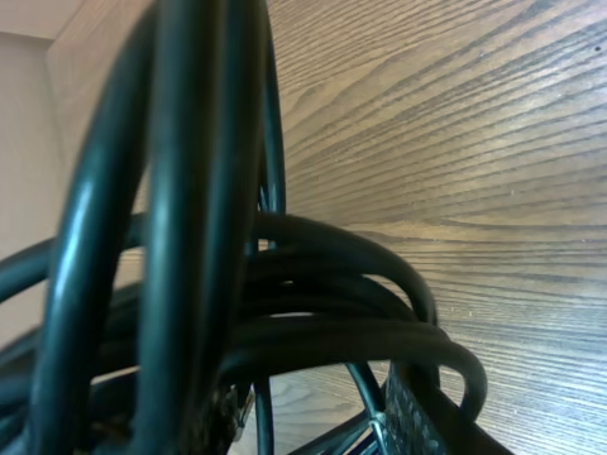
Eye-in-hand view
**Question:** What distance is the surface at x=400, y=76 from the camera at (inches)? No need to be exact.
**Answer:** 11 in.

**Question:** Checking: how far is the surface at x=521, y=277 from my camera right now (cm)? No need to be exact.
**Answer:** 25 cm.

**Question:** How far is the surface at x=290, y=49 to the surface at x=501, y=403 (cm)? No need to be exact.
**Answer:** 32 cm.

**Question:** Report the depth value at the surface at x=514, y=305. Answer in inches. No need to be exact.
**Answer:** 10 in.

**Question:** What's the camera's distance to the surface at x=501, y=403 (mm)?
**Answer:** 275 mm.

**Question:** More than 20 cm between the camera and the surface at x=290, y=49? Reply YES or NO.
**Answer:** YES.

